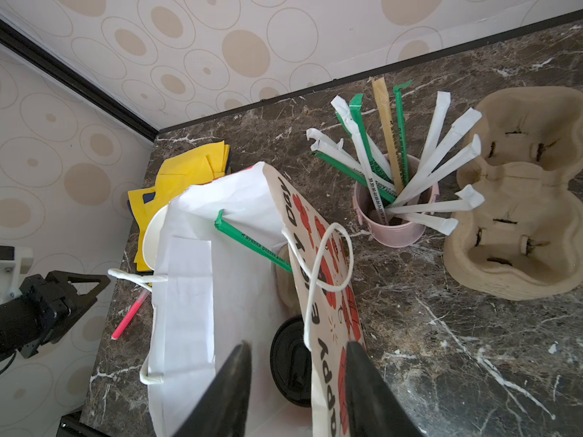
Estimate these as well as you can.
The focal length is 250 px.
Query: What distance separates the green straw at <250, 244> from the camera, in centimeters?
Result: 30.8 centimeters
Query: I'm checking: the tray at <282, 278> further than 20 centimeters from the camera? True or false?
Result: True
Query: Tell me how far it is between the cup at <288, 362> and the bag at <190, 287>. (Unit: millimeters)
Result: 136 millimeters
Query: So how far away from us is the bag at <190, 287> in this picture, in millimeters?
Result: 236 millimeters
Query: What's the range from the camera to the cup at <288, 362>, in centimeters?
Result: 27.8 centimeters
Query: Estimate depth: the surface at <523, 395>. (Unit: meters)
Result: 0.284 meters
